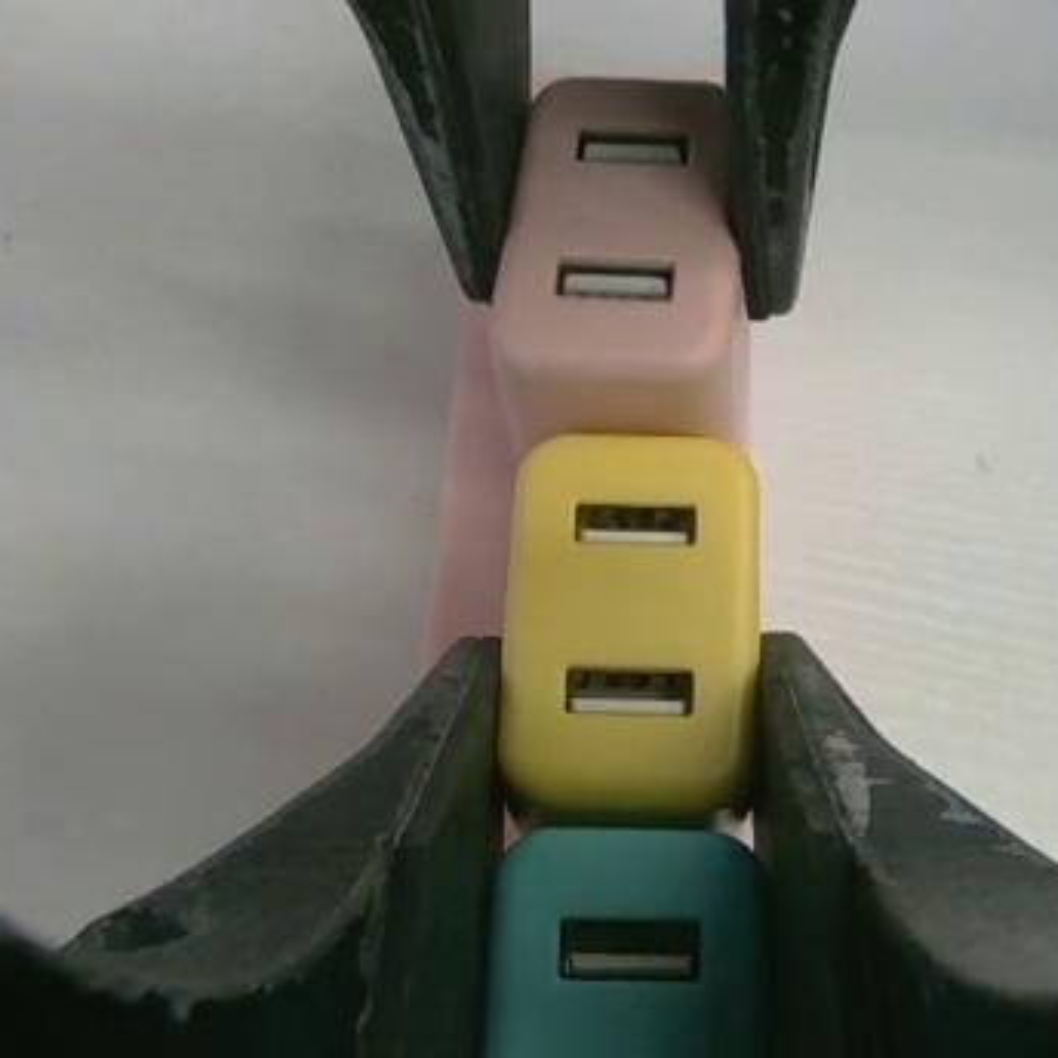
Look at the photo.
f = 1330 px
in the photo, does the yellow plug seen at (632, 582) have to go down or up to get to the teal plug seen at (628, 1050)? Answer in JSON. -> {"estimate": "down"}
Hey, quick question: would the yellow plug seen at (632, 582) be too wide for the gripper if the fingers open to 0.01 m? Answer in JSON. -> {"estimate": true}
